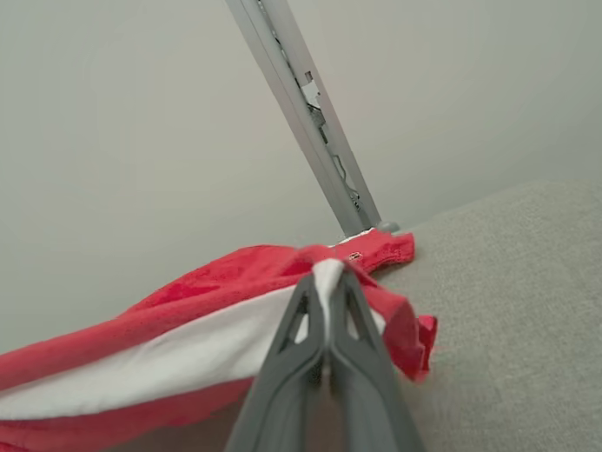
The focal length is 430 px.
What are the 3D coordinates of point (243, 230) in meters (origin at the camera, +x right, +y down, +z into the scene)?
(-0.096, 0.008, 0.721)

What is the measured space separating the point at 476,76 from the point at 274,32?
280mm

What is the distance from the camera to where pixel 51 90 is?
0.645 meters

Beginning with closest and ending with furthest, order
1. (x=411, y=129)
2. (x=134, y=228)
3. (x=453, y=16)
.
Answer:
(x=453, y=16)
(x=411, y=129)
(x=134, y=228)

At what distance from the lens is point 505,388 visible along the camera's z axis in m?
0.203

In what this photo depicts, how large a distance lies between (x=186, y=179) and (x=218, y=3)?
0.265 metres

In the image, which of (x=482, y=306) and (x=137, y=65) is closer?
(x=482, y=306)

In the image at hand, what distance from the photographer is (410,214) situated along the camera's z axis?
2.233 ft

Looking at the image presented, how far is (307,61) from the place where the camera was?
1.937ft

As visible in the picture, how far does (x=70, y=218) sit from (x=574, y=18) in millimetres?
809

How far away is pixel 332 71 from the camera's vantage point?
59.2 cm

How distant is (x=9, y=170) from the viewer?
2.352ft

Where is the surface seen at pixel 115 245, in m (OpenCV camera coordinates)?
(-0.325, 0.034, 0.764)

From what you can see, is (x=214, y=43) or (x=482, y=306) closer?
(x=482, y=306)

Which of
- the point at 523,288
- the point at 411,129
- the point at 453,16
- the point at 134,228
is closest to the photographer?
the point at 523,288

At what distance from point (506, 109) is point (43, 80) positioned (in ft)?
2.195

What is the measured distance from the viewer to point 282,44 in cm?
58.4

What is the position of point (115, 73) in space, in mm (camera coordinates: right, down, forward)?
(-268, -220, 623)

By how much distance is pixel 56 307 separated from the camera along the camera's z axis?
2.781 feet

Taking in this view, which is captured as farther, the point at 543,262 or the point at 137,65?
the point at 137,65

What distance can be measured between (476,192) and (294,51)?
0.338 m

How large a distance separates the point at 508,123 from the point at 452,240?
33.2cm

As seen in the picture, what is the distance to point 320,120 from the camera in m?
0.628
